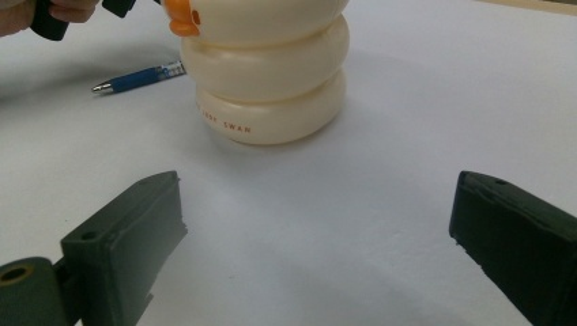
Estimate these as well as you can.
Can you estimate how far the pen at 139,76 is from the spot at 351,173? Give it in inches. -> 7.8 inches
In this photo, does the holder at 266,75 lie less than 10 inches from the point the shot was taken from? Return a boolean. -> true
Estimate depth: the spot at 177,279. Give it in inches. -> 5.2 inches
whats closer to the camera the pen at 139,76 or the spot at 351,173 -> the spot at 351,173
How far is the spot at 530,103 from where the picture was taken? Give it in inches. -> 7.9 inches
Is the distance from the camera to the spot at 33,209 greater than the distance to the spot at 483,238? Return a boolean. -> true
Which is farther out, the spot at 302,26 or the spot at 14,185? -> the spot at 14,185
